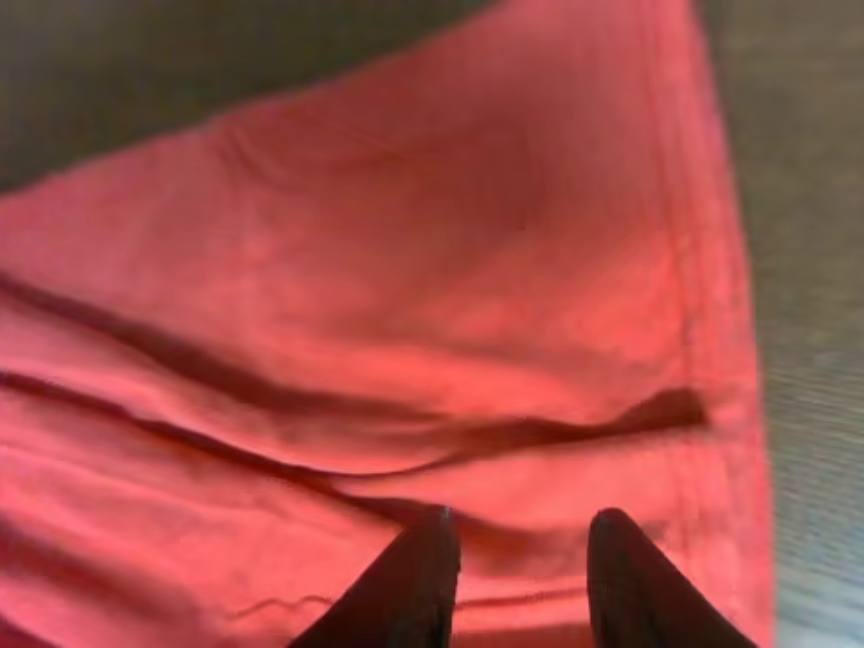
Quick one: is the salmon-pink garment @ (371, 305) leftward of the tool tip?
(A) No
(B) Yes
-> (B) Yes
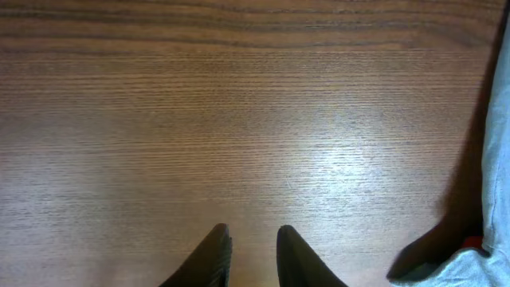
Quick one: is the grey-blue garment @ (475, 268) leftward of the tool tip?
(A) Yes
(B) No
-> (B) No
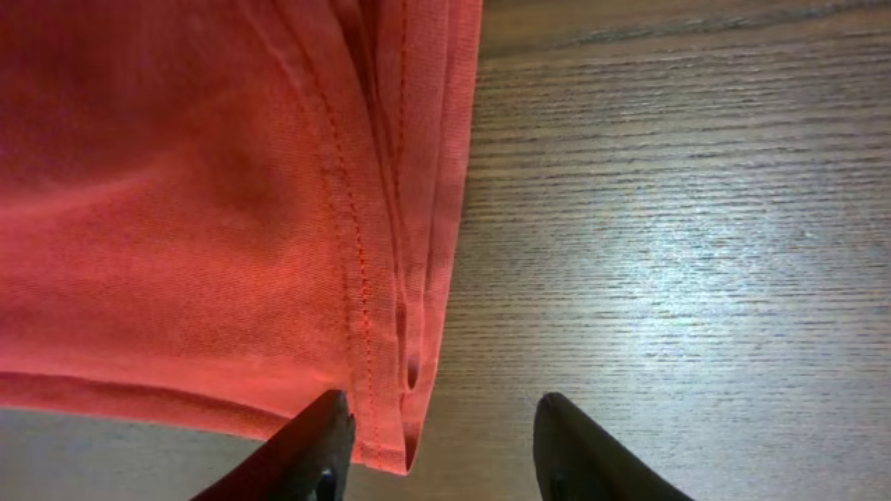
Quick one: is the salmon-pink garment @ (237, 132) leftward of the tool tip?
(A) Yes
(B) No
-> (A) Yes
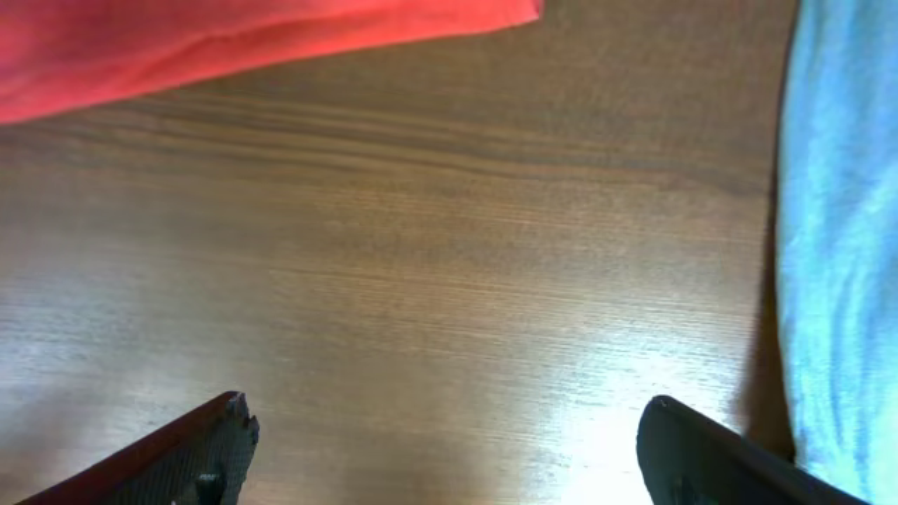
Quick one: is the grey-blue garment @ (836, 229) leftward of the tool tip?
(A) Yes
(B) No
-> (B) No
